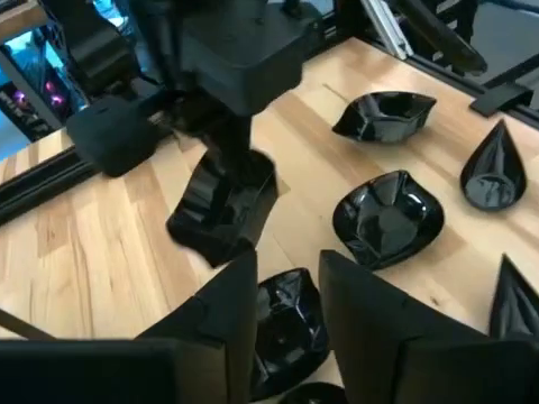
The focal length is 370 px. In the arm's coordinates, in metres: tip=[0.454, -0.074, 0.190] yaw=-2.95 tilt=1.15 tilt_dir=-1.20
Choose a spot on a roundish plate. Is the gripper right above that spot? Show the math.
Roundish plate: pixel (283, 320)
Going straight down, the gripper lands: below the picture
Offset right in the picture ~ -0.053 m
Offset up in the picture ~ 0.069 m
Picture right, in the arm's axes = (cos(yaw), sin(yaw)) = (cos(-2.95), sin(-2.95)) = (-0.982, -0.190)
Picture up, in the arm's axes = (-sin(yaw), cos(yaw)) = (0.190, -0.982)
Move = offset right * picture right + offset up * picture up = -0.053 * (-0.982, -0.190) + 0.069 * (0.190, -0.982) = (0.065, -0.058) m
Target = tip + move = (0.454, -0.074) + (0.065, -0.058) = (0.519, -0.132) m
Distance to move = sqrt(0.065**2 + (-0.058)**2) = 0.087 m
Lined up (within 0.02 m)? 0.087 >= 0.02, so no
